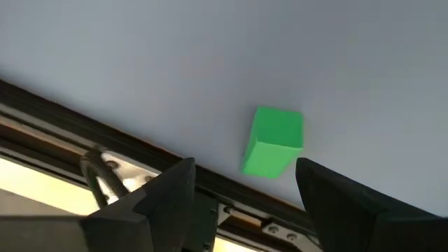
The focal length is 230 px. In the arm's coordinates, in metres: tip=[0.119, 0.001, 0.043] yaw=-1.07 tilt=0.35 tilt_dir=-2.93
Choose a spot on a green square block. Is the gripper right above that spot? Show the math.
Green square block: at (276, 142)
Spot straight below the gripper: (249, 105)
Gap right in the picture ≈ 0.017 m
Gap up in the picture ≈ -0.013 m
Picture right, in the arm's axes = (cos(yaw), sin(yaw)) = (cos(-1.07), sin(-1.07)) = (0.480, -0.877)
Picture up, in the arm's axes = (-sin(yaw), cos(yaw)) = (0.877, 0.480)
Move = gap right · picture right + gap up · picture up = 0.017 · (0.480, -0.877) + (-0.013) · (0.877, 0.480) = (-0.003, -0.021) m
New position = tip + move = (0.119, 0.001) + (-0.003, -0.021) = (0.116, -0.020) m
Length of the move = √((-0.003)² + (-0.021)²) = 0.021 m
Lined up (within 0.02 m)? 0.021 ≥ 0.02, so no
